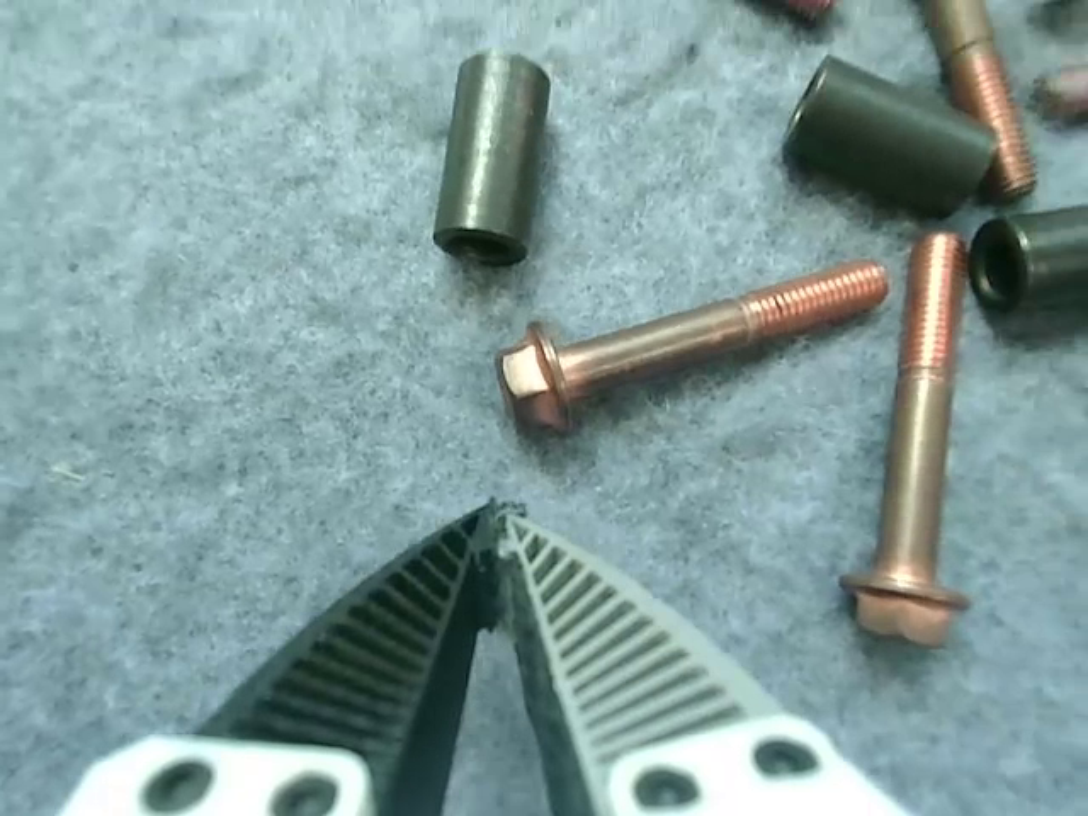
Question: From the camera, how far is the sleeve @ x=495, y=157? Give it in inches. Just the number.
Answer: 5

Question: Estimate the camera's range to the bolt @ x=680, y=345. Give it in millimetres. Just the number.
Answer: 138

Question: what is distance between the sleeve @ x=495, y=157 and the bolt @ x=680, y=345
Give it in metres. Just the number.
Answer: 0.05

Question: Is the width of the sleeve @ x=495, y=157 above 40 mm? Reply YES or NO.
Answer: NO

